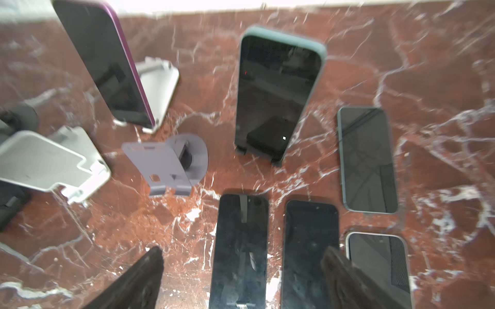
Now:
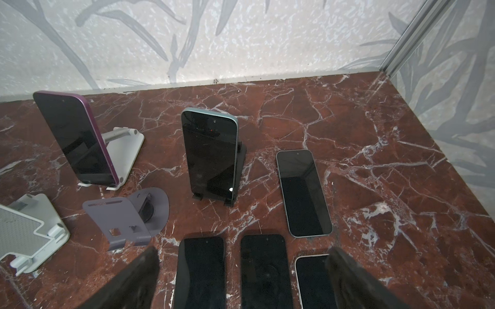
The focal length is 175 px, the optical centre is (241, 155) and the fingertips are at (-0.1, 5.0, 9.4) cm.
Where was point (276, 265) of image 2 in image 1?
[324, 236]
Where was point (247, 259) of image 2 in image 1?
[292, 225]
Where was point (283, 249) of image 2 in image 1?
[335, 221]
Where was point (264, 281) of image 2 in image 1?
[310, 250]
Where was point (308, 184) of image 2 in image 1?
[374, 152]
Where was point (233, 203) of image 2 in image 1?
[281, 163]
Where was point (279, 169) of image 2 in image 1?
[340, 129]
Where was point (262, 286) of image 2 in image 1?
[307, 254]
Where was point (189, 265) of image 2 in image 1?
[230, 221]
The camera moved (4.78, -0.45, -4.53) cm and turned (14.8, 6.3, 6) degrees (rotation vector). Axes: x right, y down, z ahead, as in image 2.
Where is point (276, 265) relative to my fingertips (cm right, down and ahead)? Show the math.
Match in image 1: (324, 236)
Lens distortion: small
With the camera's turn undone = (324, 236) rotated by (-14.8, -6.3, -6) degrees = (324, 283)
Disparity in x = 324 - 276 = 48 px
Pixels from centre = 324 - 241 = 83 px
Depth = (focal length * move right - pixels from centre * move ahead) / disparity = (175 * 4.78 - 83 * (-4.53)) / 48 = (836.5 - (-375.99)) / 48 = 1212.49 / 48 = 25.3 cm
Right of the camera: about 5.1 cm
Down from the camera: about 15.0 cm
Offset = (right, down, depth) - fingertips = (5.1, 15.0, 25.3) - (-0.1, 5.0, 9.4) = (5.2, 10.0, 15.9) cm
Is that point where the fingertips would close? no
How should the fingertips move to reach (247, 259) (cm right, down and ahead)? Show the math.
Match in image 1: (292, 225)
Lens distortion: small
With the camera's turn undone = (292, 225) rotated by (-14.8, -6.3, -6) degrees = (288, 276)
Disparity in x = 288 - 247 = 41 px
Pixels from centre = 288 - 241 = 47 px
Depth = (focal length * move right - pixels from centre * move ahead) / disparity = (175 * 4.78 - 47 * (-4.53)) / 41 = (836.5 - (-212.91)) / 41 = 1049.41 / 41 = 25.6 cm
Right of the camera: about 1.0 cm
Down from the camera: about 14.3 cm
Offset = (right, down, depth) - fingertips = (1.0, 14.3, 25.6) - (-0.1, 5.0, 9.4) = (1.1, 9.3, 16.2) cm
Is that point where the fingertips would close? no
